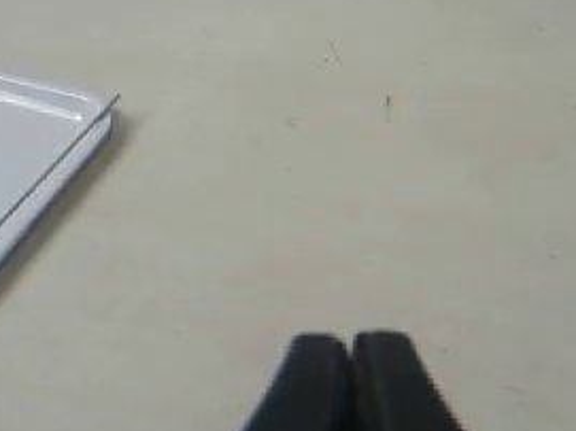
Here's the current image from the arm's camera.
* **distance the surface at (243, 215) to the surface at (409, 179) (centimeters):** 9
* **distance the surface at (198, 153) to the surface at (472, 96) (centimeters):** 16
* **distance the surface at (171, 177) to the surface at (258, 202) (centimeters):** 5
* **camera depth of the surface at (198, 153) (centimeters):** 58
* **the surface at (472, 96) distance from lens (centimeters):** 60
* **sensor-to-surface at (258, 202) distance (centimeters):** 55
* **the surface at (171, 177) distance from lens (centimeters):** 57
